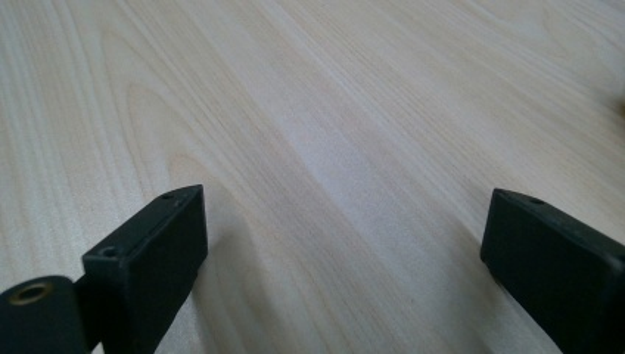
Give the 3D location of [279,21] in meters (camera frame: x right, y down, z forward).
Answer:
(-0.016, -0.074, 0.152)

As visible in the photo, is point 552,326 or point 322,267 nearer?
point 552,326

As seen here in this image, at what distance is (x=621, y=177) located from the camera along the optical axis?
11.3 cm

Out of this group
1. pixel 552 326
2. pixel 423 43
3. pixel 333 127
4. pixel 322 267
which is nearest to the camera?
pixel 552 326

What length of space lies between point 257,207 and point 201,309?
1.37 inches

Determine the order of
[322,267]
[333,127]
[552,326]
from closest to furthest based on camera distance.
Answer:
[552,326], [322,267], [333,127]

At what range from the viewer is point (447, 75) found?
0.14 meters

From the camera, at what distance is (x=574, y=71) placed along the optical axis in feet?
0.45

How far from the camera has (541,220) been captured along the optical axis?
0.07 meters

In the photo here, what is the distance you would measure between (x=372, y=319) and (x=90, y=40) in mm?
168

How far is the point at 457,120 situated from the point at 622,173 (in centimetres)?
5.9

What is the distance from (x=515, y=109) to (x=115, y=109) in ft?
0.52

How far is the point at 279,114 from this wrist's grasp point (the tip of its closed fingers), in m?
0.04

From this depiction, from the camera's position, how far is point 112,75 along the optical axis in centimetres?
13.6

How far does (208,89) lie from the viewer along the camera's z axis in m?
0.13

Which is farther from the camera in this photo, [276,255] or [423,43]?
[423,43]

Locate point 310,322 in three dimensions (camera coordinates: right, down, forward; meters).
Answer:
(0.000, 0.041, 0.091)

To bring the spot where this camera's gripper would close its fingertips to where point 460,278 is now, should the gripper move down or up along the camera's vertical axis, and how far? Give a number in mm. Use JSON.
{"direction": "down", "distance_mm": 24}

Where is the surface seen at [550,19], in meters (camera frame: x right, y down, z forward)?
(0.115, -0.076, 0.153)

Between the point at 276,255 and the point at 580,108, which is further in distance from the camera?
the point at 580,108

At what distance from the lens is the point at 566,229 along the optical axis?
0.06 m

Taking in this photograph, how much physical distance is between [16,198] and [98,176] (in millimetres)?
27

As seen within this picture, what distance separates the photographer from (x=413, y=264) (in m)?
0.10

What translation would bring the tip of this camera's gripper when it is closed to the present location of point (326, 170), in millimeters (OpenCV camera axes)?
(-4, -9, 2)

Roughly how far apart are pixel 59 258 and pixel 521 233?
13.0 cm

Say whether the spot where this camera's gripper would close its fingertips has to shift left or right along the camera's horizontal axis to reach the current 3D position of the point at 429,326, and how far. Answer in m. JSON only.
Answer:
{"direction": "right", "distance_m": 0.024}

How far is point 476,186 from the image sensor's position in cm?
11.1
